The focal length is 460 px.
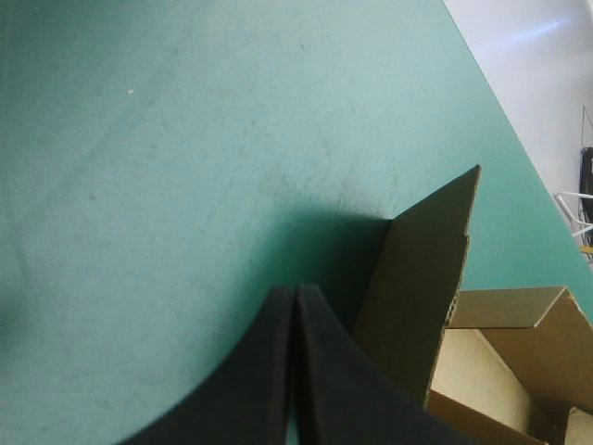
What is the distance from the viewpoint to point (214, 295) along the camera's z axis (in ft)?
0.908

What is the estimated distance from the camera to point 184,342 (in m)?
0.257

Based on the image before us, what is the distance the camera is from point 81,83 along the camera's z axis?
0.238 m

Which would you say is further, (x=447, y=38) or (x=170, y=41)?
(x=447, y=38)

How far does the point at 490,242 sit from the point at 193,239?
0.352m

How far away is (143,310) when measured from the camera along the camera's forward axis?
242 mm

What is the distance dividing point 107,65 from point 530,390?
47.6 centimetres

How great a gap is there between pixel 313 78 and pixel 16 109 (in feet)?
0.738

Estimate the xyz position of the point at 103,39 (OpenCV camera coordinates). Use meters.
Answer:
(-0.103, -0.087, 0.251)

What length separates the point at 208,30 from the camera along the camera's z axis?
30.7 centimetres

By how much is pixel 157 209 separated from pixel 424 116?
313 millimetres

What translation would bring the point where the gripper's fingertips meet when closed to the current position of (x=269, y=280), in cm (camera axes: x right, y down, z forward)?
(-1.8, 2.3, 18.8)

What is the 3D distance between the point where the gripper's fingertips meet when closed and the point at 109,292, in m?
0.146

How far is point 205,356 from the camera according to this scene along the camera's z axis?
10.44 inches

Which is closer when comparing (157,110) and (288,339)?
(288,339)

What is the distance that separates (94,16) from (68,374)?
0.183 metres

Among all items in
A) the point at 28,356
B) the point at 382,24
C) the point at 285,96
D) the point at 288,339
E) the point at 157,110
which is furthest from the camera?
the point at 382,24

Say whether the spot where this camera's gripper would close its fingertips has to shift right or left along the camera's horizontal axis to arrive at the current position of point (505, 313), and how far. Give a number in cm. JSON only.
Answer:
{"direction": "right", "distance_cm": 14.6}

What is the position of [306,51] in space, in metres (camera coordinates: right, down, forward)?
(0.011, -0.121, 0.375)

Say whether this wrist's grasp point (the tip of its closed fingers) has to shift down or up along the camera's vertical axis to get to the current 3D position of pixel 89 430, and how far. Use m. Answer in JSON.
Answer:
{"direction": "down", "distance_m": 0.075}

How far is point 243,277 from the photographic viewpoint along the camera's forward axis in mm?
294

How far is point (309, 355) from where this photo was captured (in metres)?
0.084

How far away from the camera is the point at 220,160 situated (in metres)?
0.296

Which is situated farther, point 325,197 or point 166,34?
point 325,197

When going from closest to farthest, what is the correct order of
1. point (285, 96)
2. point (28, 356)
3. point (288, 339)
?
point (288, 339)
point (28, 356)
point (285, 96)

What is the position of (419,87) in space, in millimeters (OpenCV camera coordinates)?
(129, -114, 469)

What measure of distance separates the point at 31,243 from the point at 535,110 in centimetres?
277.0
